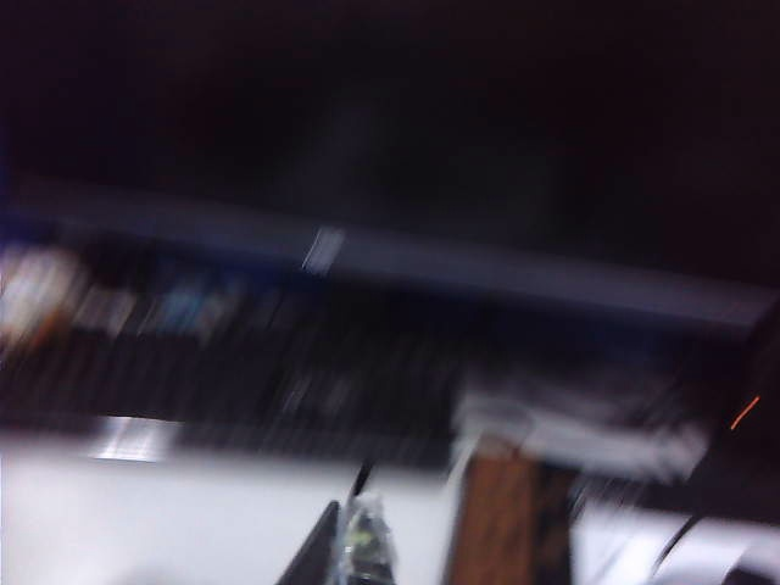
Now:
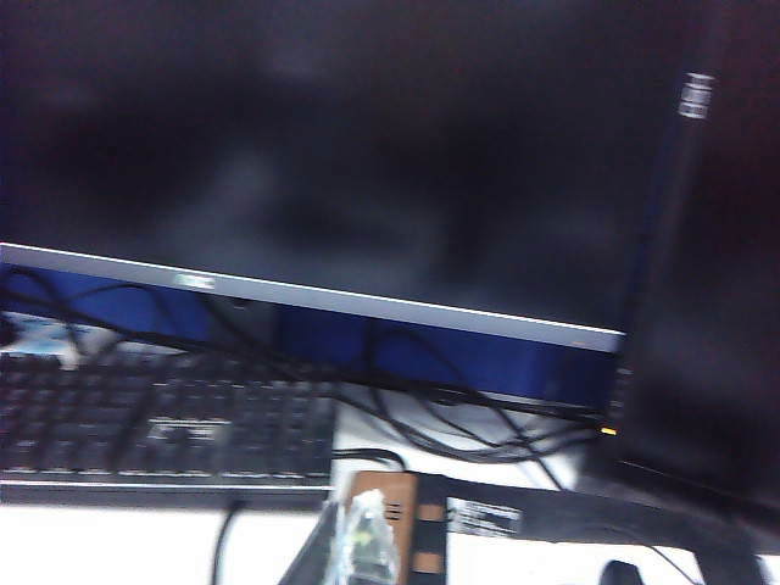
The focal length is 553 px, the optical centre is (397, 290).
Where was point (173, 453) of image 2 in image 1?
[312, 410]
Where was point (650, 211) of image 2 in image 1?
out of view
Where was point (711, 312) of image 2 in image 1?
out of view
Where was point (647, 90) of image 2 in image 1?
out of view
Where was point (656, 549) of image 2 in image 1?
out of view
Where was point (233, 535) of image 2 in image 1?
[370, 487]
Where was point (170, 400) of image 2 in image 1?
[304, 358]
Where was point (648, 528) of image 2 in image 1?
out of view
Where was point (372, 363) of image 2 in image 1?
[491, 320]
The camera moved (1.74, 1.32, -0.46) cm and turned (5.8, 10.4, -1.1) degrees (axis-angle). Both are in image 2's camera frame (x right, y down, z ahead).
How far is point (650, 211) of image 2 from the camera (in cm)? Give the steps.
Match in image 1: out of view, so can't triangulate
Depth ≈ 37.5 cm
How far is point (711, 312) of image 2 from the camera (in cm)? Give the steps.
Match in image 1: out of view, so can't triangulate
Depth ≈ 38.0 cm
